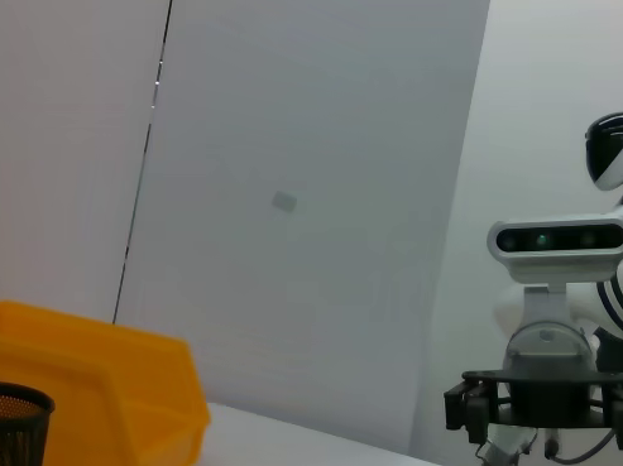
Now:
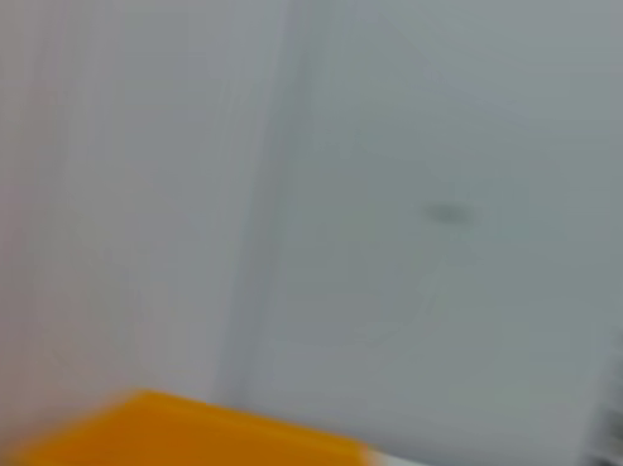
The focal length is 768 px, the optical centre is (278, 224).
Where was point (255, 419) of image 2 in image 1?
[68, 322]
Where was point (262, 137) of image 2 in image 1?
[115, 128]
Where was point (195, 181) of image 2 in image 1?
[44, 145]
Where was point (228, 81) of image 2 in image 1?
[78, 68]
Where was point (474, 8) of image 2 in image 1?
[294, 39]
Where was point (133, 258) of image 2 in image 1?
out of view
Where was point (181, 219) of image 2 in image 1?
[30, 175]
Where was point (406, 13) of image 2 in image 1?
[241, 39]
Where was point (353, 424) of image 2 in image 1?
hidden
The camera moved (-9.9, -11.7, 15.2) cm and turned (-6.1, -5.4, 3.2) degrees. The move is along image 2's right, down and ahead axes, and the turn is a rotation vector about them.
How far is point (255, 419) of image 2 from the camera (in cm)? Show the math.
Same point in image 1: (68, 322)
Lens distortion: small
Corrected for the turn = (68, 322) rotated by (6.1, 5.4, -3.2) degrees = (149, 248)
Disparity in y = 248 - 419 = -171 px
Pixels from centre = 248 - 224 = 24 px
Depth = (focal length * move down - pixels from centre * move ahead) / disparity = (768 * (-11.7) - 24 * 15.2) / (-171) = (-8985.6 - 364.8) / (-171) = -9350.4 / (-171) = 54.7 cm
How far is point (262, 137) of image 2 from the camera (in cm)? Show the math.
Same point in image 1: (115, 128)
Lens distortion: small
Corrected for the turn = (115, 128) rotated by (6.1, 5.4, -3.2) degrees = (180, 53)
Disparity in y = 53 - 137 = -84 px
Pixels from centre = 53 - 224 = -171 px
Depth = (focal length * move down - pixels from centre * move ahead) / disparity = (768 * (-11.7) - (-171) * 15.2) / (-84) = (-8985.6 - (-2599.2)) / (-84) = -6386.4 / (-84) = 76.0 cm
